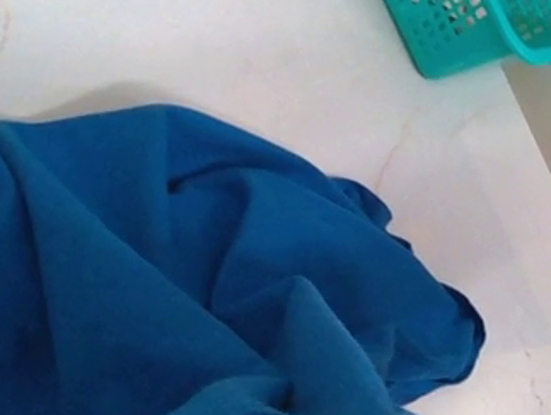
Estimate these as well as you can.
pixel (427,250) range from camera = 503 millimetres
depth reading for pixel (458,41) = 532 millimetres
range offset pixel (422,82) behind pixel (58,7) = 190 millimetres
farther from viewpoint pixel (258,243) vs pixel (183,103) = Pixel (183,103)
pixel (133,115) depth = 342 millimetres
